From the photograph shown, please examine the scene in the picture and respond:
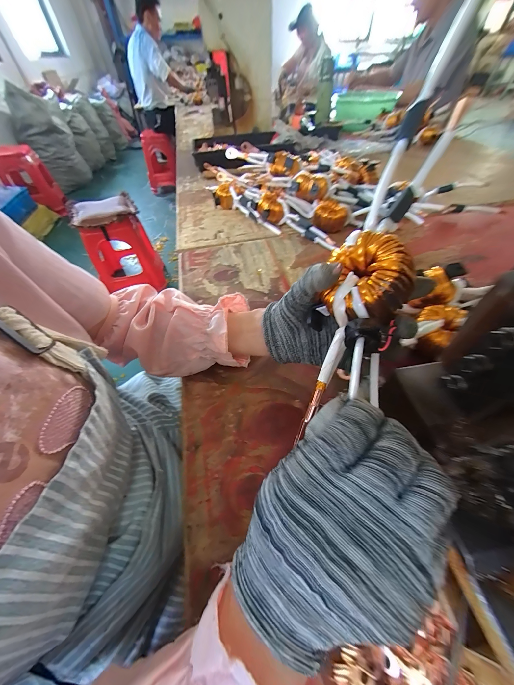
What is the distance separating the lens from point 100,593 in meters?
0.245

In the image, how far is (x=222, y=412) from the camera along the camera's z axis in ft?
0.950

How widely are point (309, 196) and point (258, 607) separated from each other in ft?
2.094

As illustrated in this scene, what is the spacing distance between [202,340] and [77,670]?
349 millimetres

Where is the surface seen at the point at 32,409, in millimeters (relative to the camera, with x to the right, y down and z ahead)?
(-147, 44, 157)

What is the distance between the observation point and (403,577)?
3.62 inches

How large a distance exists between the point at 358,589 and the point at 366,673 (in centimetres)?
15.8

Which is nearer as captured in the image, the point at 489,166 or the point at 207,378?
the point at 207,378

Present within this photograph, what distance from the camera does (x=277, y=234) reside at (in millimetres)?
561

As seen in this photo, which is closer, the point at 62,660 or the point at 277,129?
the point at 62,660

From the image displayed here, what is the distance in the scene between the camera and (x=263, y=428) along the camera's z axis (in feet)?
0.908

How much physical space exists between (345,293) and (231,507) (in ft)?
0.724

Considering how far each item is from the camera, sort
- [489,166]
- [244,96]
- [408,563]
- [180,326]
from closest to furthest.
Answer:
[408,563] < [180,326] < [489,166] < [244,96]

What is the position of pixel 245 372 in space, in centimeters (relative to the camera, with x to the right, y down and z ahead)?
(-1.5, 4.1, 32.4)

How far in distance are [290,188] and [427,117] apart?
2.953ft

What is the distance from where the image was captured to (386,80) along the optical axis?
1431mm

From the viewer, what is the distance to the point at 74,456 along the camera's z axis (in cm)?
16.3

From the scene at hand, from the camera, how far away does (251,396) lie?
30.3 cm

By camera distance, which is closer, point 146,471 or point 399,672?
point 399,672

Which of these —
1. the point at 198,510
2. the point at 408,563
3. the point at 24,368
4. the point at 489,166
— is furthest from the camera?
the point at 489,166

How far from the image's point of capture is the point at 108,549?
0.791ft

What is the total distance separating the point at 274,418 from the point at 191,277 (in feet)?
1.070

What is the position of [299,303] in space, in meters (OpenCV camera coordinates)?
(0.039, -0.036, 0.221)
